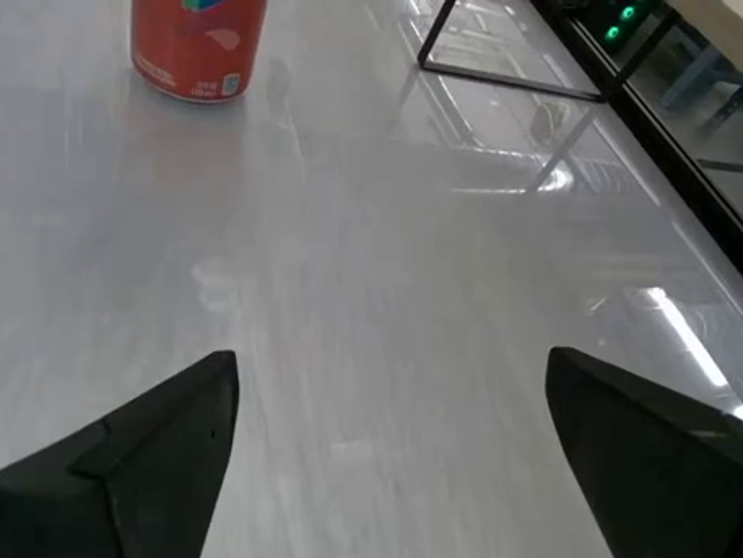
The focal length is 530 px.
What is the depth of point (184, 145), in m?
0.271
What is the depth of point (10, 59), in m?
0.266
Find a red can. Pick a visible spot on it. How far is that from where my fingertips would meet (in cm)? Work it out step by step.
Where the fingertips would meet: pixel (402, 382), depth ≈ 10.9 cm
Red can: pixel (195, 34), depth ≈ 25.7 cm
Forward = object depth − fingertip depth = 25.7 − 10.9 = 14.8 cm
Right of the fingertips ≈ -8.6 cm
Down from the fingertips ≈ -14.4 cm
Straight-line distance = √(forward² + right² + down²) = √(14.8² + (-8.6)² + (-14.4)²) = 22.4 cm
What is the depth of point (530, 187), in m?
0.355
